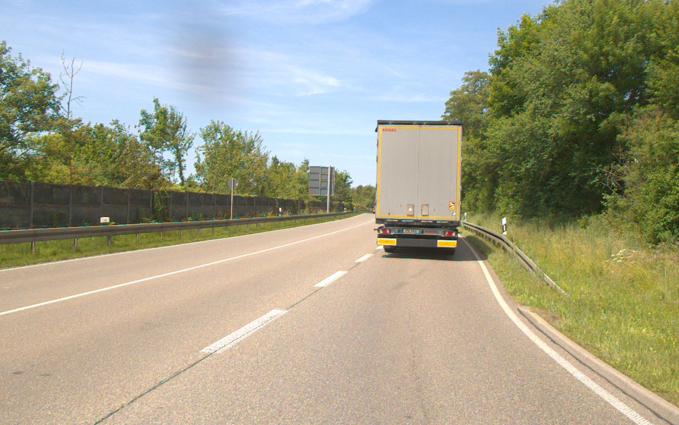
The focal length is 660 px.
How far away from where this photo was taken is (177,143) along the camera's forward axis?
4900 cm

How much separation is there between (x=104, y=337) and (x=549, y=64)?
86.6 ft

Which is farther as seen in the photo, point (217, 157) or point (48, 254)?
point (217, 157)

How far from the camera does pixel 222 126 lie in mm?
45393

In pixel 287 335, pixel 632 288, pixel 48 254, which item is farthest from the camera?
pixel 48 254

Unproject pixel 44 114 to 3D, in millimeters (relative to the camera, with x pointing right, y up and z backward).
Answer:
(-10036, 3162, -22039)

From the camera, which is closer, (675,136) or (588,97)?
(675,136)

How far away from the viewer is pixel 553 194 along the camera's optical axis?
39249mm

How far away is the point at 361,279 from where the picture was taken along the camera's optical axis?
13.9 meters

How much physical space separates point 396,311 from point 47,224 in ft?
46.5

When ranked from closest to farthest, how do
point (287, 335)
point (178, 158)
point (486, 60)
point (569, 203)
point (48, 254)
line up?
point (287, 335), point (48, 254), point (569, 203), point (486, 60), point (178, 158)

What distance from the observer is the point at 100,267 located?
15.8 metres

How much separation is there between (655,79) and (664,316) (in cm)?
2106

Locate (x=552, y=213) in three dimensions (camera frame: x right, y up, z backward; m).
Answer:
(11.60, -0.08, -35.87)

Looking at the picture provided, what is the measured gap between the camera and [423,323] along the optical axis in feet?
29.1

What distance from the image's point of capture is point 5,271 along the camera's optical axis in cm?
1460

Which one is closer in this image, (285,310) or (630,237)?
(285,310)

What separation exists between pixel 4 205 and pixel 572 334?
612 inches

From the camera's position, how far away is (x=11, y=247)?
54.0 ft

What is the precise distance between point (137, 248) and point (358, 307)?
13.5 meters

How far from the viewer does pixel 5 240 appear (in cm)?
1568

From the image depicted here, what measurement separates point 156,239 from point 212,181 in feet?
88.8

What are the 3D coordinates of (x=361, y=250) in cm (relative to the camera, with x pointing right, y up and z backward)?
(76, -127, -2284)
